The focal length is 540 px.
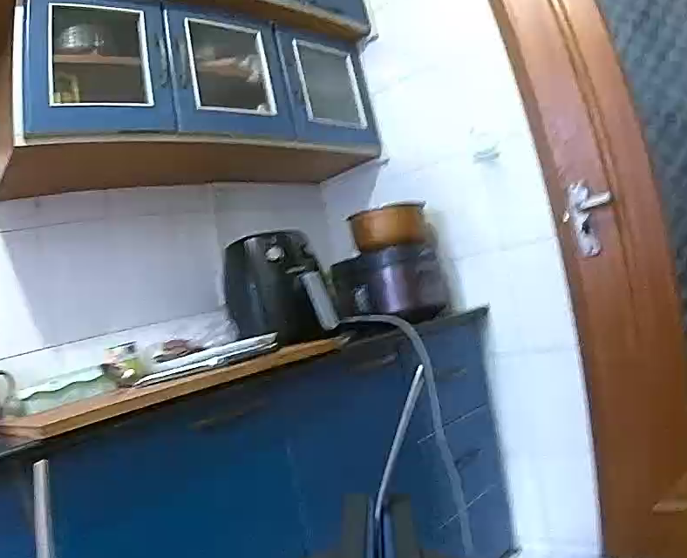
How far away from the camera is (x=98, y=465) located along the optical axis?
0.681 meters

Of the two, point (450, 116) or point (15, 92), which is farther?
point (450, 116)

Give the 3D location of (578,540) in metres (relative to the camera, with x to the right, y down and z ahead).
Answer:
(0.695, 0.749, 1.324)

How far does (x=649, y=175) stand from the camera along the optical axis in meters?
1.091

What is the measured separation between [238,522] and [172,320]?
677mm

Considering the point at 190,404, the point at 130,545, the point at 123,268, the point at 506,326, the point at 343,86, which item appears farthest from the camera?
the point at 343,86

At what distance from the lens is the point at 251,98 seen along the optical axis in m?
1.316

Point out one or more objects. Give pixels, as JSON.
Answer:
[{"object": "thin metal utensil", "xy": [402, 432]}]

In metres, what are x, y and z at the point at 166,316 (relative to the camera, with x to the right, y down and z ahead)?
(-0.466, 0.089, 1.354)

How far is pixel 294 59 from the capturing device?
145.5 cm

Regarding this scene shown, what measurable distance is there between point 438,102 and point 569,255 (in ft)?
2.016

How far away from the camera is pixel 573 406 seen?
1332 millimetres

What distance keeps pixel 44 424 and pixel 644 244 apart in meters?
1.235

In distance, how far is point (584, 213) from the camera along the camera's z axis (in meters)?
1.188

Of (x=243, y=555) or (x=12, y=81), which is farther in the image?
(x=12, y=81)

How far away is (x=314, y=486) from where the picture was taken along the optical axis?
0.961 m

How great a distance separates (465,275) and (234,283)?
0.663 metres

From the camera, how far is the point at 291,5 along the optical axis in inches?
54.32
